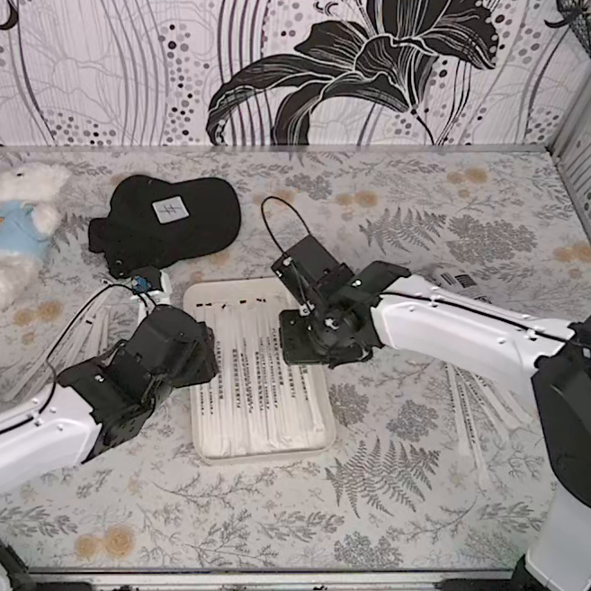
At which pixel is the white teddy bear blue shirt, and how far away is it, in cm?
(4, 242), 101.8 cm
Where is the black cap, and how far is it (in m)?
(149, 222), 1.087 m
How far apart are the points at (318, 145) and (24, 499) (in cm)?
79.4
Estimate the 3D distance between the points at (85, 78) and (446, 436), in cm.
81.0
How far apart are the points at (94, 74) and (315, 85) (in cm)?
39.3
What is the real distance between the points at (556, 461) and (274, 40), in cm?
78.6
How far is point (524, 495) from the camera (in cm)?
84.3
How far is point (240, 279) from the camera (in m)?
1.058
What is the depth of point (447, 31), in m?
1.097
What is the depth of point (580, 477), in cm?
49.7
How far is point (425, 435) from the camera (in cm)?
89.3
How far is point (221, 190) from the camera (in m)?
1.149
